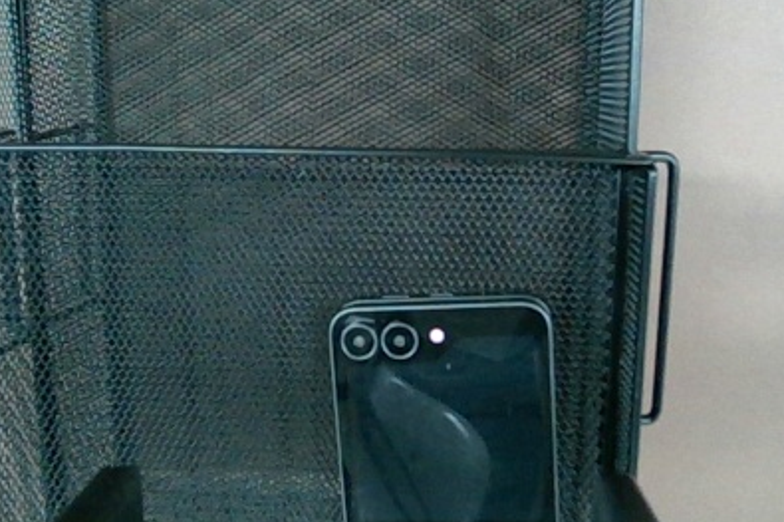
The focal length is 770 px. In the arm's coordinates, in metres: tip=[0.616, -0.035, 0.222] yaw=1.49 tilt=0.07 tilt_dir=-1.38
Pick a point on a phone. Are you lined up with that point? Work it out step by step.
Phone: pixel (441, 378)
Going straight down, the gripper lands at: (407, 363)
Offset right in the image ≈ 0.011 m
Offset up in the image ≈ -0.005 m
Image right, in the arm's axes = (cos(yaw), sin(yaw)) = (cos(1.49), sin(1.49)) = (0.081, 0.997)
Image up, in the arm's axes = (-sin(yaw), cos(yaw)) = (-0.997, 0.081)
Move = offset right × image right + offset up × image up = 0.011 × (0.081, 0.997) + (-0.005) × (-0.997, 0.081) = (0.006, 0.011) m
Goal = tip + move = (0.616, -0.035) + (0.006, 0.011) = (0.622, -0.024) m
Length of the move = √(0.006² + 0.011²) = 0.013 m
Lined up (within 0.02 m)? 0.013 < 0.02, so yes
